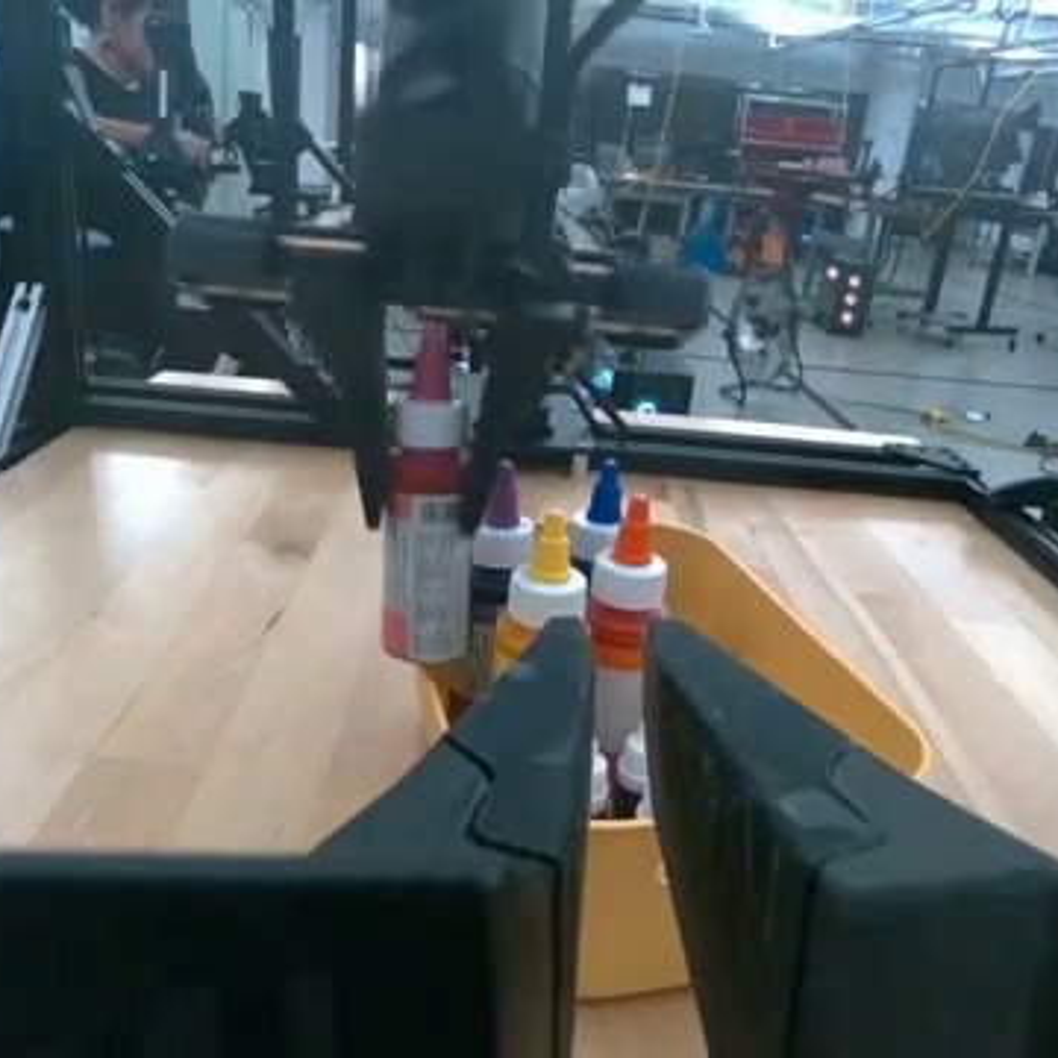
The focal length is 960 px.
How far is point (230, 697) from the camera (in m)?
0.421
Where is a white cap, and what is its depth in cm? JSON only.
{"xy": [542, 592], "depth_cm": 33.1}
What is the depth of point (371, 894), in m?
0.035
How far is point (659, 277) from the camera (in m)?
0.322
